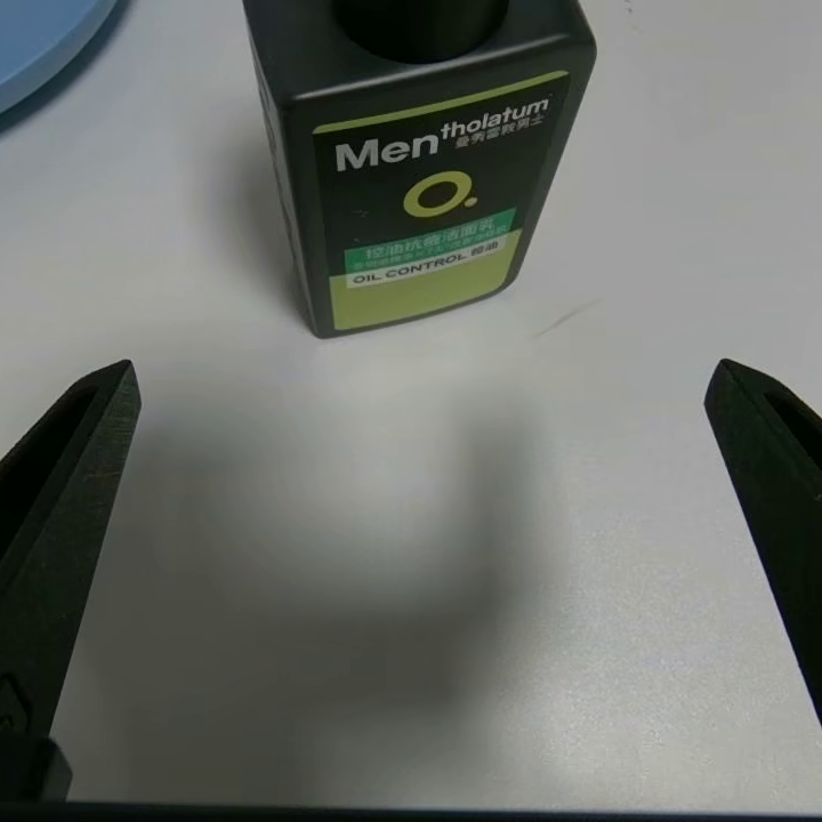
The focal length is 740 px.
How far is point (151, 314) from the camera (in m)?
0.231
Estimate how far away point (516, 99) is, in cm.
14.3
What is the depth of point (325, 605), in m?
0.200
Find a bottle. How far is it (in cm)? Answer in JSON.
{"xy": [419, 89], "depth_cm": 13.3}
